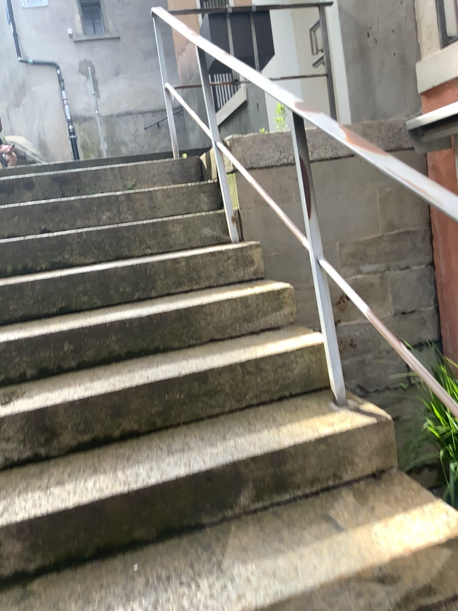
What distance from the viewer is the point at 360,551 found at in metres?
1.18

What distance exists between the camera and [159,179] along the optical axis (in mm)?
3082

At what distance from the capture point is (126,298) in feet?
6.97

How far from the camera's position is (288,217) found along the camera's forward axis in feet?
8.57

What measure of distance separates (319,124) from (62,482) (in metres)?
1.16

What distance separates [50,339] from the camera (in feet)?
5.92

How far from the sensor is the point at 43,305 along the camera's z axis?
2.05m

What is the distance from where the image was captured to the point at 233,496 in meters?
1.38

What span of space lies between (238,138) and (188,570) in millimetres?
1990

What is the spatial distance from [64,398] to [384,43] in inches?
104

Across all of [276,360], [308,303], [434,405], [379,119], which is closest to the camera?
[276,360]

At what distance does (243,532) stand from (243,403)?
454 millimetres

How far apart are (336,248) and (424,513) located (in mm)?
1659

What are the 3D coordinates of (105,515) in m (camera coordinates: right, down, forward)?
(-0.31, 0.55, 1.28)

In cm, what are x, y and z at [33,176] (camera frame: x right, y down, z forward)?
(-115, -72, 299)

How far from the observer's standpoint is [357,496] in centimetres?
141

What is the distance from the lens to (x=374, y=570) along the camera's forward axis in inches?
45.0

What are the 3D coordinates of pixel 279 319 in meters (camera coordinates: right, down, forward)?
(0.21, 0.08, 2.05)

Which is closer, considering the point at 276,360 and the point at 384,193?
the point at 276,360

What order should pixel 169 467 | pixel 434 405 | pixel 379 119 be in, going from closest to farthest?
pixel 169 467
pixel 434 405
pixel 379 119

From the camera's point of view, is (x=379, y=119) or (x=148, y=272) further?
(x=379, y=119)

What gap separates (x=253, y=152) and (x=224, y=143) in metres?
0.15
